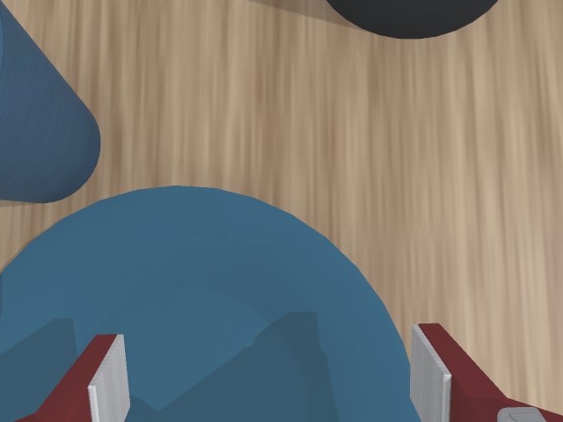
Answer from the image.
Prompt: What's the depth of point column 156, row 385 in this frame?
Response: 20.4 centimetres

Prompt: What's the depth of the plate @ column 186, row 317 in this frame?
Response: 20.7 centimetres

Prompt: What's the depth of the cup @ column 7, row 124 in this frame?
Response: 14.5 centimetres

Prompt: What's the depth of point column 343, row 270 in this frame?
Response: 19.1 centimetres

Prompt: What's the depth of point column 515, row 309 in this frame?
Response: 20.4 centimetres

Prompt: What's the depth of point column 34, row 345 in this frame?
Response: 20.2 centimetres

